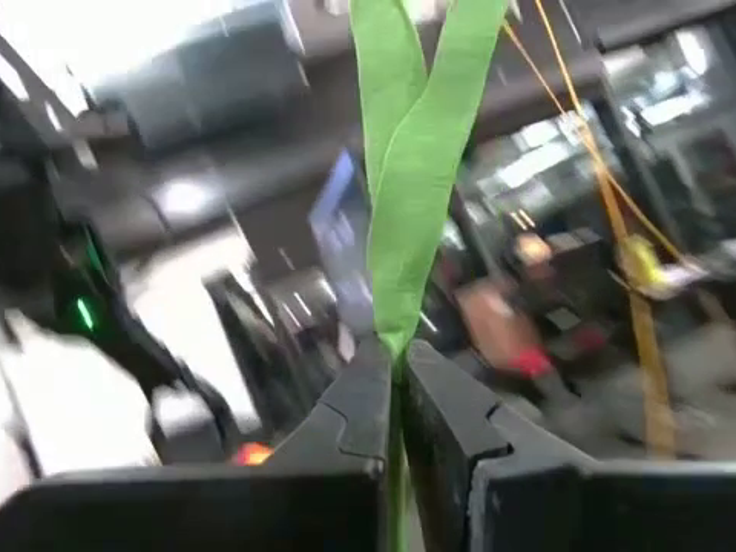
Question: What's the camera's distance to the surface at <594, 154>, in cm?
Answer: The camera is 381.0 centimetres from the surface at <594, 154>.

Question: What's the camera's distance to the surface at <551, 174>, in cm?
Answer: The camera is 377.6 centimetres from the surface at <551, 174>.

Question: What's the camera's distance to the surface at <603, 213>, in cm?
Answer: The camera is 377.6 centimetres from the surface at <603, 213>.

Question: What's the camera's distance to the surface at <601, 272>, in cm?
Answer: The camera is 215.8 centimetres from the surface at <601, 272>.

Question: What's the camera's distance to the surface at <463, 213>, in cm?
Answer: The camera is 365.9 centimetres from the surface at <463, 213>.

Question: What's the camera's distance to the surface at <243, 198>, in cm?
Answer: The camera is 332.0 centimetres from the surface at <243, 198>.

